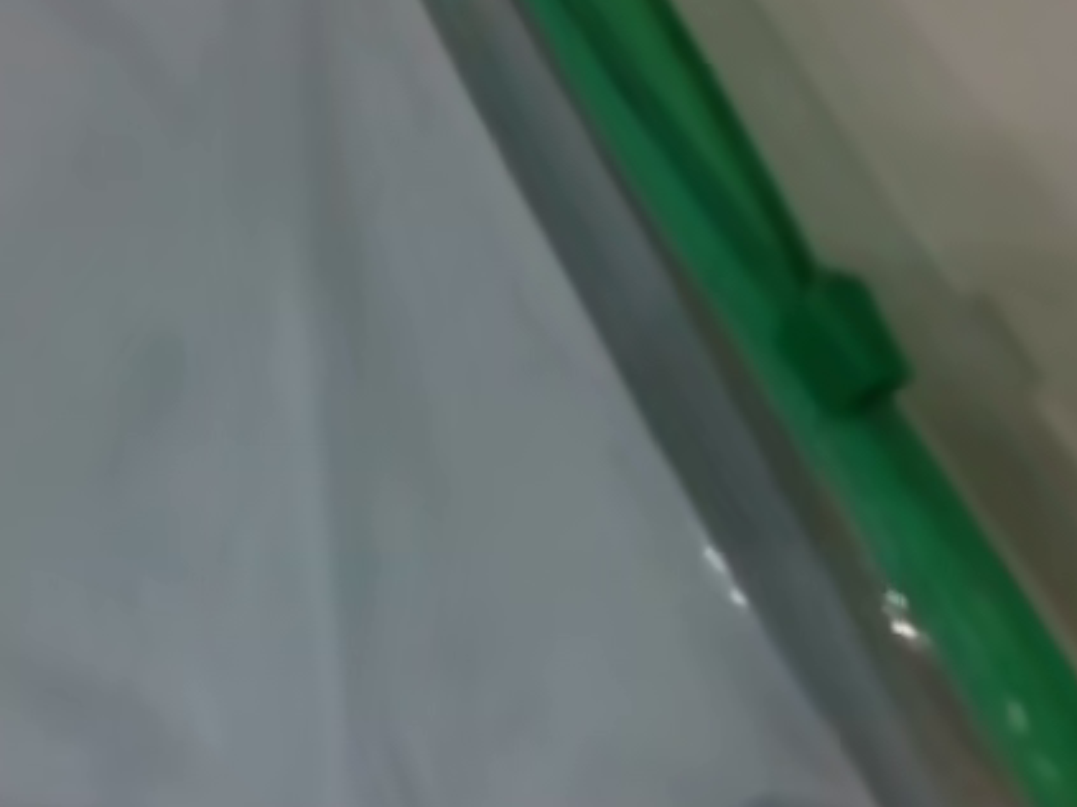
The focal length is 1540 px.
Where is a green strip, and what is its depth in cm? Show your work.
Position in the image: (803, 322)
Endpoints: (797, 441), (904, 372)
Span in the image = √((904 − 797)² + (441 − 372)²) = 127 px
True span ≈ 1.1 cm
Distance = focal length × true span ÷ span in the image = 1540 × 1.1 ÷ 127 = 13.3 cm
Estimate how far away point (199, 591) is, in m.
0.23
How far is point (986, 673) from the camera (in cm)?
12.6
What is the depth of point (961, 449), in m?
0.15
